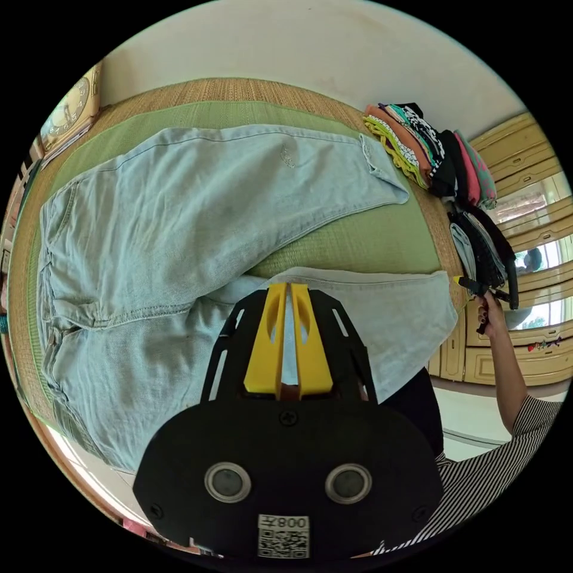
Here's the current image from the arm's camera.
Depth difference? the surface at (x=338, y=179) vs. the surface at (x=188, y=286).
5.4 inches.

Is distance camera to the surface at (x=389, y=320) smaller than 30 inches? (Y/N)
Y.

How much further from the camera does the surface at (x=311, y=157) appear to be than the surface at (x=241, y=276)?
3.2 inches.

